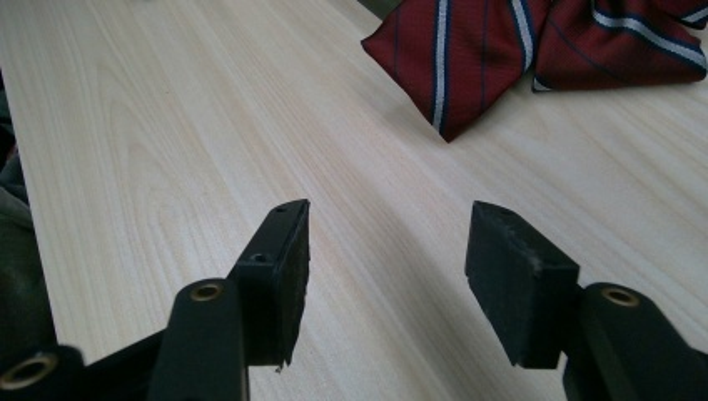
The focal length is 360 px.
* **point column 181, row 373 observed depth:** 49 millimetres
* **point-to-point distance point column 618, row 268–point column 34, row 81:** 367 millimetres
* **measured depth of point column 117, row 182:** 203 millimetres
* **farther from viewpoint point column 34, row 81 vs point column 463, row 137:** Point column 34, row 81
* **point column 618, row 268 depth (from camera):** 134 millimetres
